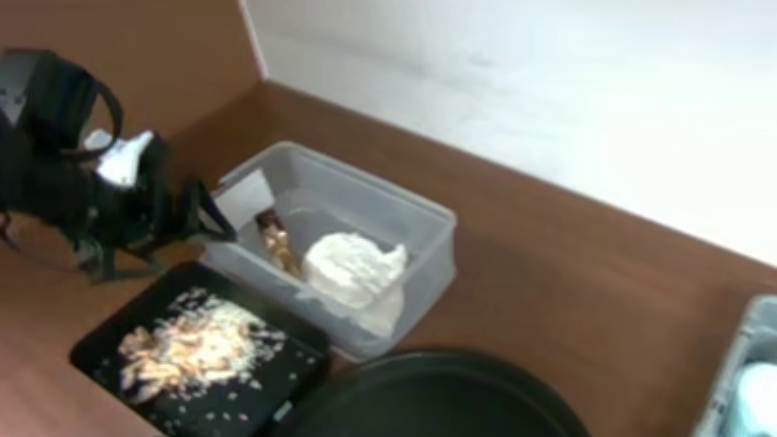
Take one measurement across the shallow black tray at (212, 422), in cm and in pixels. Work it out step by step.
Actual size ≈ 19.6 cm
Edge pixels: (152, 422), (252, 290)
Apparent size = √((252 − 152)² + (422 − 290)²) = 166 px
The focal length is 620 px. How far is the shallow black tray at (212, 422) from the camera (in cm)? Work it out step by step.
Distance from the camera = focal length × actual size / apparent size = 620 × 19.6 / 166 = 73.2 cm
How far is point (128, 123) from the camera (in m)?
1.027
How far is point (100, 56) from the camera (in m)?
0.948
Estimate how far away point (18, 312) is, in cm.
82.3
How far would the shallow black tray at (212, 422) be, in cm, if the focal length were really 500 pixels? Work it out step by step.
Distance from the camera = focal length × actual size / apparent size = 500 × 19.6 / 166 = 59.0 cm
